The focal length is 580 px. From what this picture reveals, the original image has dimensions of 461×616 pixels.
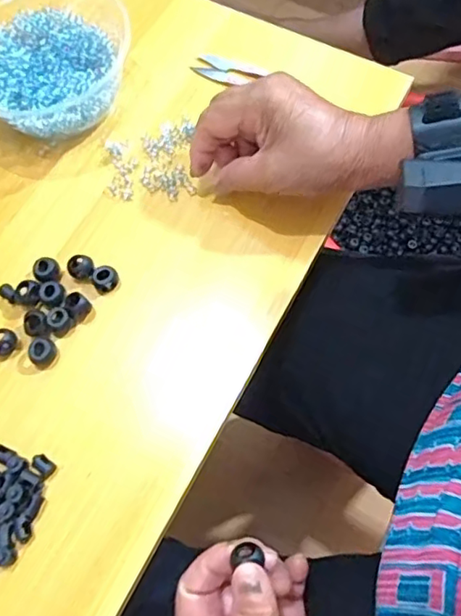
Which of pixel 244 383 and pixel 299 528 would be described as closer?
pixel 244 383

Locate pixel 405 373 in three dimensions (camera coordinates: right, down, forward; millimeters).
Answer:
(121, 45, 398)

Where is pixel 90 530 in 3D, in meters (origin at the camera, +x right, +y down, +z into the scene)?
(-0.084, 0.133, 0.357)

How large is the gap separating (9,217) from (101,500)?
214mm

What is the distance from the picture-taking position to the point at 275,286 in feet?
1.325

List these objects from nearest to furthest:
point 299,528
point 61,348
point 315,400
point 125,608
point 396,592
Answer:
point 396,592 → point 125,608 → point 61,348 → point 315,400 → point 299,528

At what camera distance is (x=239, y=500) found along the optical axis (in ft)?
2.725

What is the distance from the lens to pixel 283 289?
403 mm

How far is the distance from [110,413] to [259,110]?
0.712 ft

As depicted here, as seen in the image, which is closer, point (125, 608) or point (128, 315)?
point (125, 608)

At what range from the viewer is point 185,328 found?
40.2 centimetres

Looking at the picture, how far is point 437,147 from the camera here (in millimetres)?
334

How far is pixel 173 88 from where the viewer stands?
0.462 metres

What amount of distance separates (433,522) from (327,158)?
21.9 cm

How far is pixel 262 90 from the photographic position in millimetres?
355

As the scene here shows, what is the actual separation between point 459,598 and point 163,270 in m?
0.263

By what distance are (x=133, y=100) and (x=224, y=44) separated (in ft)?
0.302

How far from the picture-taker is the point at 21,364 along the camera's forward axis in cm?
38.9

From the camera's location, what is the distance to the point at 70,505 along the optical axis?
35.9 centimetres

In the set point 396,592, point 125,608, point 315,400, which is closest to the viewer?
point 396,592

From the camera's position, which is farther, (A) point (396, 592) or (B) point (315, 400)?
(B) point (315, 400)

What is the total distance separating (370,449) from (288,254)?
15.4 cm

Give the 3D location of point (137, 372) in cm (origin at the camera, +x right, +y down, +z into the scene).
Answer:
(-6.2, 4.3, 39.2)
